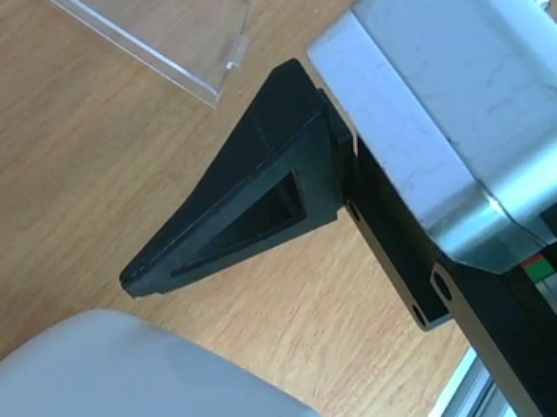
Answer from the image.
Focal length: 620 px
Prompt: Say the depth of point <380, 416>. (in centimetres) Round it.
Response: Close to 33 centimetres.

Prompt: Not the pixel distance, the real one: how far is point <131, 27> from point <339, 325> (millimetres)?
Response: Straight line: 194 millimetres.

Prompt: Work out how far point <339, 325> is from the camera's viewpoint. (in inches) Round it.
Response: 13 inches from the camera.

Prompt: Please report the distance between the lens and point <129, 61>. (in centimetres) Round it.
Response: I'd say 32 centimetres.

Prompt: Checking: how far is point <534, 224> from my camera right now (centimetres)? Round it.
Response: Depth: 9 centimetres.

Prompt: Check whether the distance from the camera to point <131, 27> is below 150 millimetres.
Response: no

